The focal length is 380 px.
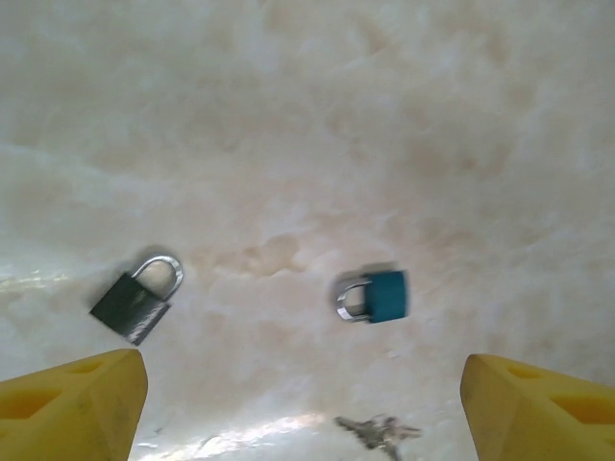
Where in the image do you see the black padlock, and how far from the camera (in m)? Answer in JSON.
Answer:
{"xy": [138, 300], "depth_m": 0.206}

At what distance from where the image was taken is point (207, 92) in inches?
9.52

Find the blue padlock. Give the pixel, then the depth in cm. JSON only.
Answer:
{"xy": [378, 297], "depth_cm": 27.9}

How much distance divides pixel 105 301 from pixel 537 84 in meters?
0.47

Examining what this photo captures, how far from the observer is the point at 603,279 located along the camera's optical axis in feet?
1.52

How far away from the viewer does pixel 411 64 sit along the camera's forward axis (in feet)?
1.07

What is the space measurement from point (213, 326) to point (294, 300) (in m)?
0.06

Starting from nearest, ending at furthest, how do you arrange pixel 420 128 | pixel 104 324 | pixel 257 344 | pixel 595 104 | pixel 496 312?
pixel 104 324 < pixel 257 344 < pixel 420 128 < pixel 496 312 < pixel 595 104

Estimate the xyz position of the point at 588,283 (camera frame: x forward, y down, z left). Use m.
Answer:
(0.445, 0.060, -0.343)

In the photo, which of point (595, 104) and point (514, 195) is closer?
point (514, 195)

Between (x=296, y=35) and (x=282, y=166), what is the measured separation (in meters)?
0.10

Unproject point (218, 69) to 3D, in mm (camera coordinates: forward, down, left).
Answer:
(246, -107, 54)

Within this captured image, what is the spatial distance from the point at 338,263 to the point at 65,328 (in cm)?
17.7

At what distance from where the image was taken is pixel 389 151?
0.31 metres

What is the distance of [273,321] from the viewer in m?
0.26

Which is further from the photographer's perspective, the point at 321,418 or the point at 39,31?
the point at 321,418

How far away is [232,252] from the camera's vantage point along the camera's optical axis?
245mm

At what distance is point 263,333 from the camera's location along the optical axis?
0.25 metres

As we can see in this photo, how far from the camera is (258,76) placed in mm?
259
